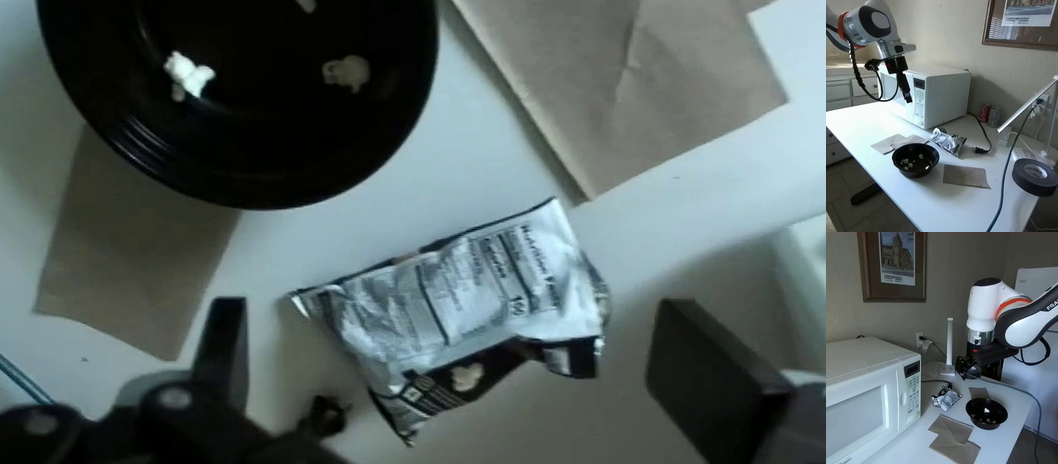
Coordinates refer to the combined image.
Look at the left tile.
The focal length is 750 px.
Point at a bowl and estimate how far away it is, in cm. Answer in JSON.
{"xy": [252, 34], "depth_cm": 38.6}
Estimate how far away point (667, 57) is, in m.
0.364
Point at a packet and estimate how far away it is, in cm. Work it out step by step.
Pixel: (467, 295)
Opposite edges: (356, 366), (600, 276)
Span in the image = √((600 - 356)² + (366 - 276)²) = 260 px
Actual span ≈ 15.0 cm
Depth = focal length × actual span / span in the image = 750 × 15.0 / 260 = 43.3 cm
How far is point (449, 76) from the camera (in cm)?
38.7
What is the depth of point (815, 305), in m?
0.361
